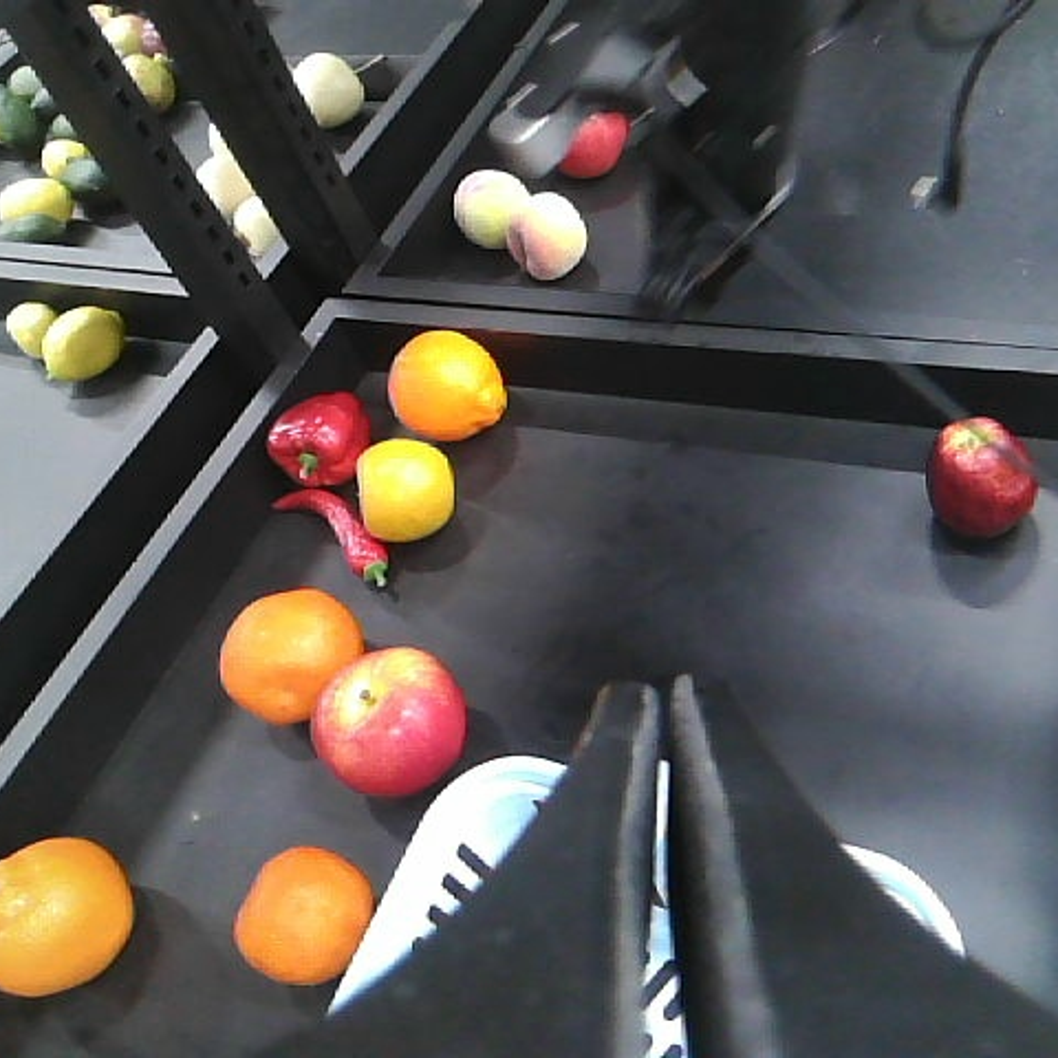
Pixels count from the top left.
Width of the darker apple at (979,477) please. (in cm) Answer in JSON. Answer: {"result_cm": 6.9}
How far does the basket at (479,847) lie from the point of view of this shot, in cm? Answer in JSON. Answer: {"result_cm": 59.5}
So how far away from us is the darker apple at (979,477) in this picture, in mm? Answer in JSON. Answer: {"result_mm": 713}
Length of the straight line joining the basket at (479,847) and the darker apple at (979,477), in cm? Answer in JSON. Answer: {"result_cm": 38.8}
